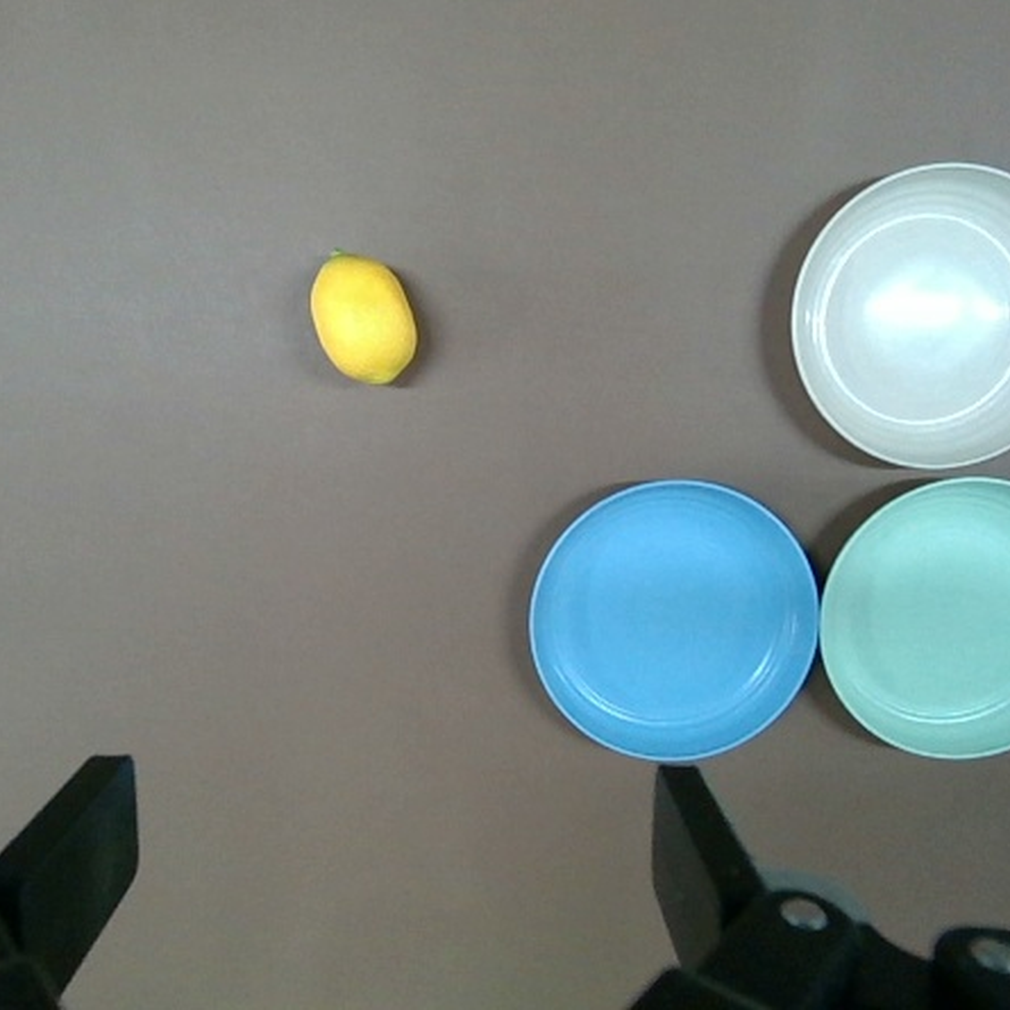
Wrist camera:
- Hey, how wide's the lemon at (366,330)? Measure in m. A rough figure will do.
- Something like 0.06 m.
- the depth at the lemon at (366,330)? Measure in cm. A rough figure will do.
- 55 cm or so.
